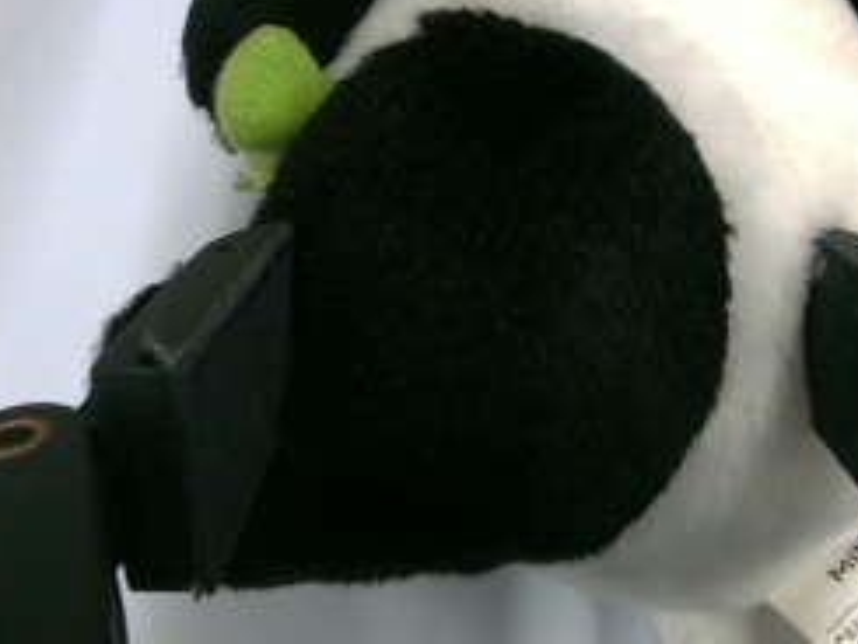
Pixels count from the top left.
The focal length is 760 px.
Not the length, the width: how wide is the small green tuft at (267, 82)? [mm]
12 mm
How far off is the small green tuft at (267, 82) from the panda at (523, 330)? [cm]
4.2 cm
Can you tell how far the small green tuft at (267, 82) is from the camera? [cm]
9.0 cm
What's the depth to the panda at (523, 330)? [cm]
8.7 cm
